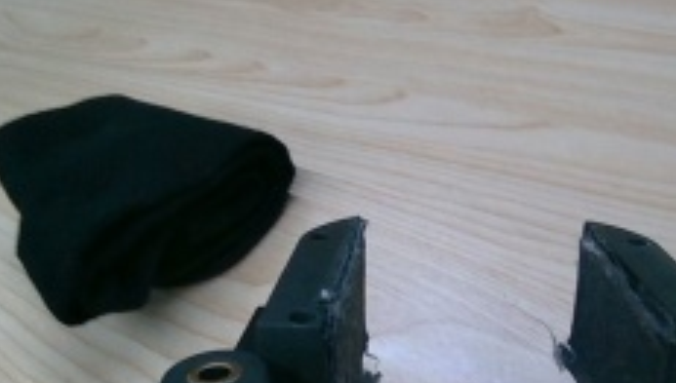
Input: Find the cloth. Give the pixel, then the depth in centimetres.
Output: x=139, y=200, 20.4cm
Input: Tell me the distance from the viewpoint to the point at x=498, y=206.
Output: 21.5cm
